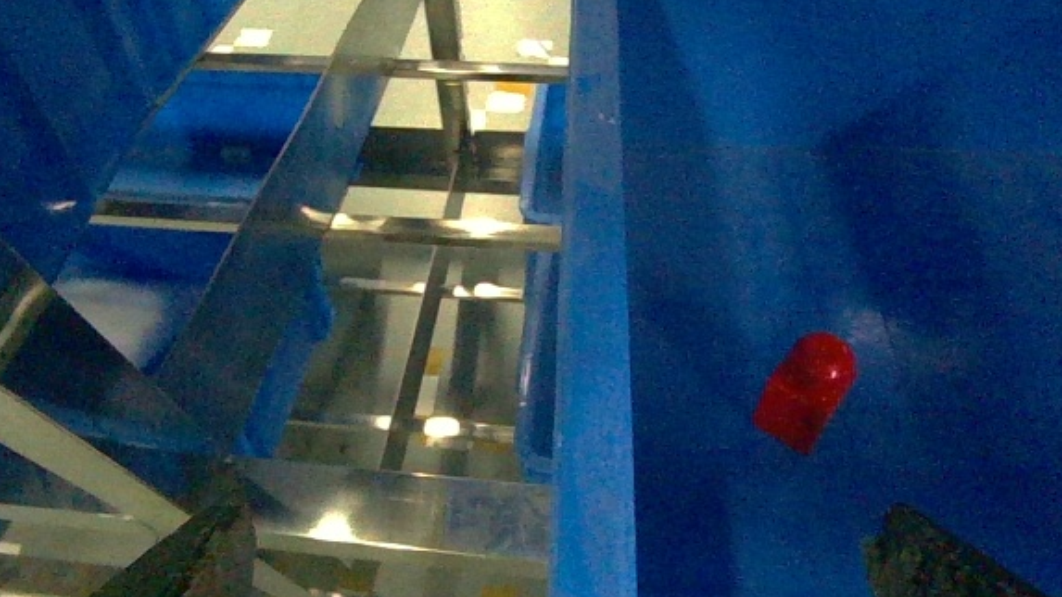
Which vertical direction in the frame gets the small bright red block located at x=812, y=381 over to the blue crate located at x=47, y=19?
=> up
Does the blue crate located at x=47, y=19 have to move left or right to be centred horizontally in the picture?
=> right
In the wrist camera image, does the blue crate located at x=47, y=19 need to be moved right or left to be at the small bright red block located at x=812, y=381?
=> right
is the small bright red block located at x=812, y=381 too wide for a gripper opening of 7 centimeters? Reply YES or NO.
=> NO
